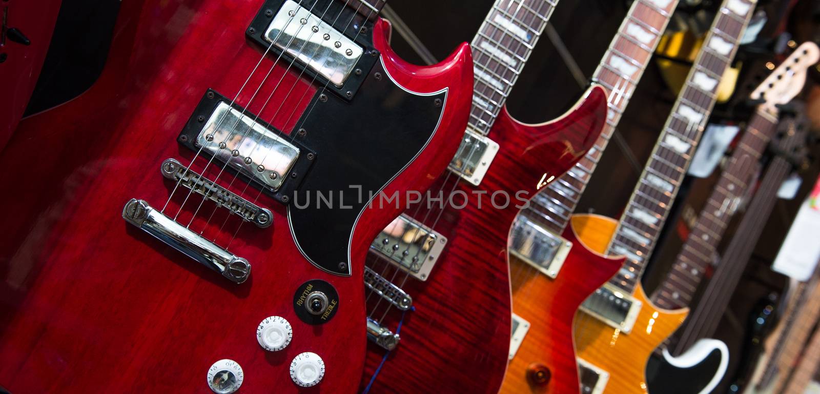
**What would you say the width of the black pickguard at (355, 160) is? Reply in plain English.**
0.082 meters

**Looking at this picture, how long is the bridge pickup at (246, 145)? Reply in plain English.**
Probably 0.096 meters.

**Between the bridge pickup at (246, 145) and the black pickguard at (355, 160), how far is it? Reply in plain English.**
Just about 0.084 meters.

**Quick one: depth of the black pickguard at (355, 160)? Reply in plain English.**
The black pickguard at (355, 160) sits about 0.622 meters away.

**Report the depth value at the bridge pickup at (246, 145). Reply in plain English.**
Looks like 0.601 meters.

